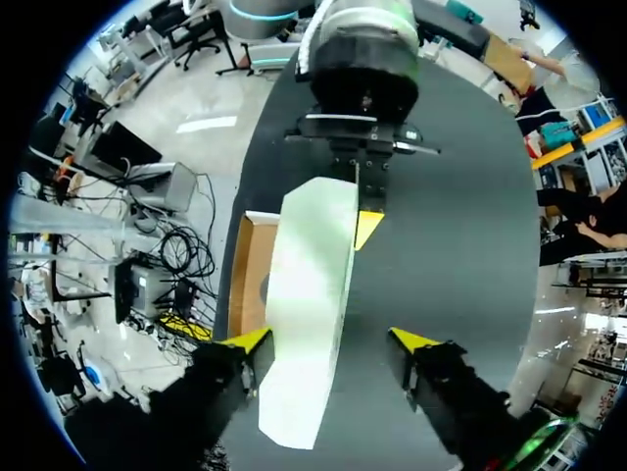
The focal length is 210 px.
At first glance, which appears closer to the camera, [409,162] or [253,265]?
[253,265]

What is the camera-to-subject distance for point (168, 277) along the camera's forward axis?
82.9cm

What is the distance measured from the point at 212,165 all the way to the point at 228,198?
13.58 inches

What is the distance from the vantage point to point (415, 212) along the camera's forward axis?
29.8 cm

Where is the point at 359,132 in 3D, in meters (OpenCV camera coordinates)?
(0.025, -0.093, 0.141)

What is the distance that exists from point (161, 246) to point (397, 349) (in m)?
1.219

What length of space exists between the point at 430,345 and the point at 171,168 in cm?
109.3

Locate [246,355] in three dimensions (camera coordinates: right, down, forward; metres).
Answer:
(-0.035, 0.044, 0.075)

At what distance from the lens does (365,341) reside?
0.925 ft

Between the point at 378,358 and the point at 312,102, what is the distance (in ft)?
1.482

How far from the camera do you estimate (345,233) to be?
12.1 cm

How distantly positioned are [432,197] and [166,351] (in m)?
1.649

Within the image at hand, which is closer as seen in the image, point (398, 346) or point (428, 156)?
point (398, 346)

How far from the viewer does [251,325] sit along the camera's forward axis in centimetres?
27.3

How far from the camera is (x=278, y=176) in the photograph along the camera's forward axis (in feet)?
0.955

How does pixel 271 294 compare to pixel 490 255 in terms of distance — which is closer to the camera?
pixel 271 294

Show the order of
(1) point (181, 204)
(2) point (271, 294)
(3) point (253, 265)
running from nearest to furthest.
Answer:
1. (2) point (271, 294)
2. (3) point (253, 265)
3. (1) point (181, 204)

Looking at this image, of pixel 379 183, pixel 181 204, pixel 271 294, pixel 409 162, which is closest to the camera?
pixel 271 294

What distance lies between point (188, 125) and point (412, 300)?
174.7cm

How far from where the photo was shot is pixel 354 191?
0.124 meters

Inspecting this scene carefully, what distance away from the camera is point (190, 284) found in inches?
34.84

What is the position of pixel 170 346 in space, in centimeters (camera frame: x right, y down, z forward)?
(-103.3, 62.5, 95.0)

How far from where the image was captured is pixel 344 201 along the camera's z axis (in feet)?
0.404
